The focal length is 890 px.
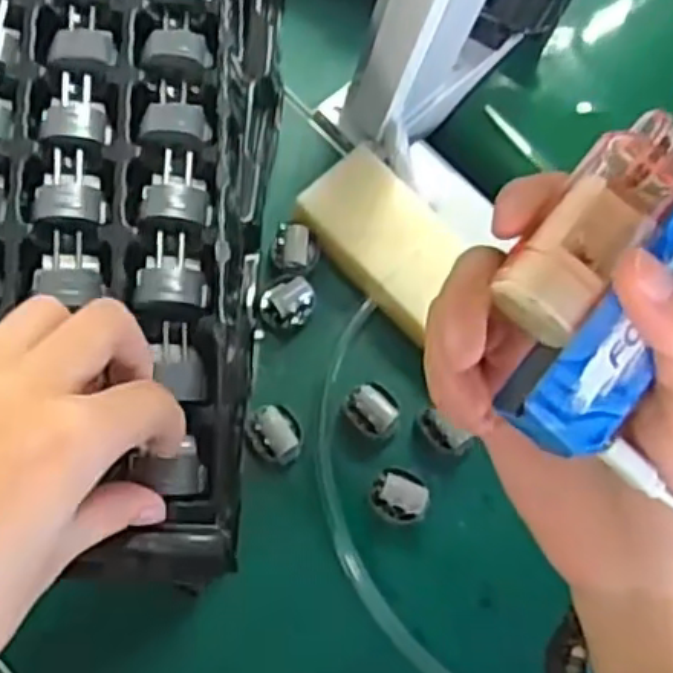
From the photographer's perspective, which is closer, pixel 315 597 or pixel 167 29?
pixel 167 29

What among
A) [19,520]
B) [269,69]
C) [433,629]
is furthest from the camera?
[269,69]

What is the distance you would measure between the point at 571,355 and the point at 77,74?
218 mm

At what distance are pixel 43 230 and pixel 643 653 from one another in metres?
0.24

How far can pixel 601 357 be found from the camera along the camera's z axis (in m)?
0.23

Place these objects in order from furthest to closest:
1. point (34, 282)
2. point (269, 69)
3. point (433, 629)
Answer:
point (269, 69), point (433, 629), point (34, 282)

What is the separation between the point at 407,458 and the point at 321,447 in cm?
4.2

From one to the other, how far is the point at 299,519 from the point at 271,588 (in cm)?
3.6

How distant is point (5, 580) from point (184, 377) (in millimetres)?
110

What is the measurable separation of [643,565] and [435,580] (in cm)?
17.4

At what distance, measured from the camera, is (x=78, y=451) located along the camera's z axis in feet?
0.77

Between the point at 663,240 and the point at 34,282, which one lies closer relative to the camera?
the point at 663,240

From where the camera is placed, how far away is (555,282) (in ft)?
0.77

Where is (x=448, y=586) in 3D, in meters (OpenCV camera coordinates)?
(0.053, 0.119, 0.433)

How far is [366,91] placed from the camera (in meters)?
0.46

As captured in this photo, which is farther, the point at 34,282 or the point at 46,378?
the point at 34,282

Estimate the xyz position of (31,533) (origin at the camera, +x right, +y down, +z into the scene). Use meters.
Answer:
(-0.077, 0.050, 0.224)

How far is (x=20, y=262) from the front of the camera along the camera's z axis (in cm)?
31.1

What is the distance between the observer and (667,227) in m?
0.24

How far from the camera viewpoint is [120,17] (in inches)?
13.42

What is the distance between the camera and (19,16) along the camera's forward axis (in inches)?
13.25

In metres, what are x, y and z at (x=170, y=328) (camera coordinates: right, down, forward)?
(-0.060, -0.003, 0.319)

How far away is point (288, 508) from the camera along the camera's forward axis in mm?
439
